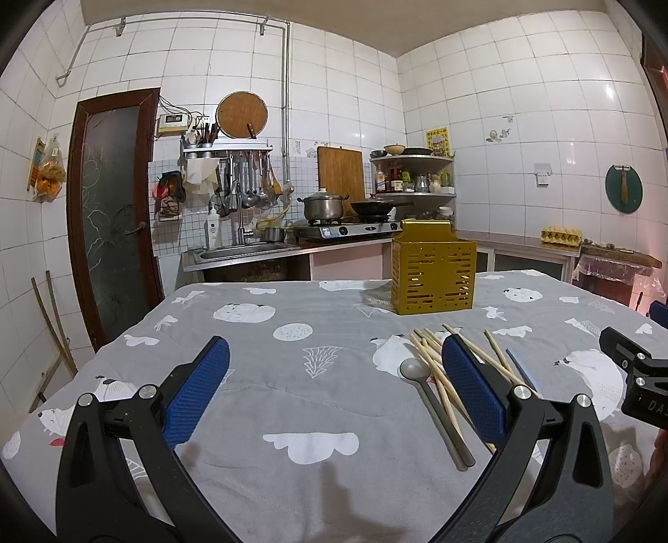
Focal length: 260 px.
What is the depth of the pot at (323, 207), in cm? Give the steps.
Actual size: about 24.2 cm
Edges: (304, 208), (342, 203)
Apparent size = sqrt((342 - 304)^2 + (208 - 203)^2) = 38 px
Distance = focal length * actual size / apparent size = 260 * 24.2 / 38 = 165.6 cm
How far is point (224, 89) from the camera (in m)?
1.370
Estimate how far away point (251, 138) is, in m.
1.538
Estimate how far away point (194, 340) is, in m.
0.346
